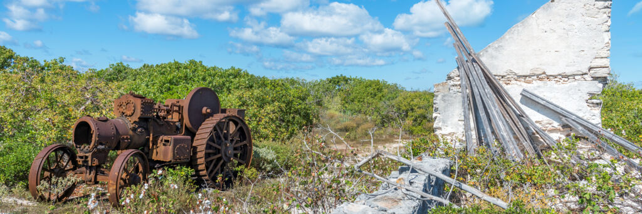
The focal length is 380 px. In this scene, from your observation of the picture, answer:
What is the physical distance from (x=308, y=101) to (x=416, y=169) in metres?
9.31

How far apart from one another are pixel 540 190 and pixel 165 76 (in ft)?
38.6

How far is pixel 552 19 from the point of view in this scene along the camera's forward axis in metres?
7.71

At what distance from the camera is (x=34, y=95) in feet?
29.4

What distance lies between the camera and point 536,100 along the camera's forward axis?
7.65 meters

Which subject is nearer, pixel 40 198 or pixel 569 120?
pixel 40 198

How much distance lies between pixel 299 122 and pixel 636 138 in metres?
8.50

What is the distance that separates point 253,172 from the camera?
24.4ft

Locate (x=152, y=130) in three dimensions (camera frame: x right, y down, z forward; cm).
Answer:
(-279, 38, 625)

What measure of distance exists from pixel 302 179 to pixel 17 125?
7.43 metres

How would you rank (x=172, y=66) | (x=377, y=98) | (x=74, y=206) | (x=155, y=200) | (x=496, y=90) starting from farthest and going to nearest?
1. (x=377, y=98)
2. (x=172, y=66)
3. (x=496, y=90)
4. (x=74, y=206)
5. (x=155, y=200)

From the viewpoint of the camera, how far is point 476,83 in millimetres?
7746

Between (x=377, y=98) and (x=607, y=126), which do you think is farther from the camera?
(x=377, y=98)

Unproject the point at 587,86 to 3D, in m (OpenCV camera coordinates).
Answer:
(5.29, -0.40, 7.50)

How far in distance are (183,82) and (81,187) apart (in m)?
6.64

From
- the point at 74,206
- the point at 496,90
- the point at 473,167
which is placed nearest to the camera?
the point at 74,206

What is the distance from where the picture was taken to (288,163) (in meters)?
9.02

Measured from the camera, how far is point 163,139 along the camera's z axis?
613 centimetres

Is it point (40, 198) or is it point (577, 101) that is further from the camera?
point (577, 101)

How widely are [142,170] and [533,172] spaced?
235 inches

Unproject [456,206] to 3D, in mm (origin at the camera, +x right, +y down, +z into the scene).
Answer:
(1508, 1107, 4203)

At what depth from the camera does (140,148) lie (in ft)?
20.8

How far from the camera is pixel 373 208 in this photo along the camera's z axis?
133 inches
